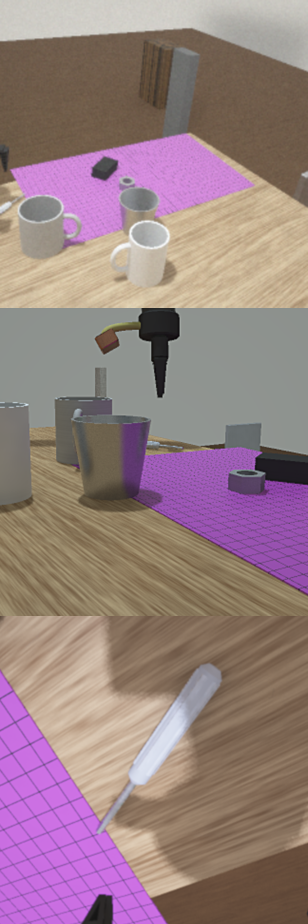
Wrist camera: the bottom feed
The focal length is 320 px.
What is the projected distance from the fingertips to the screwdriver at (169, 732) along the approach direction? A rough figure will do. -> 8 centimeters.
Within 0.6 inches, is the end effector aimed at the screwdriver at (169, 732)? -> Nope.
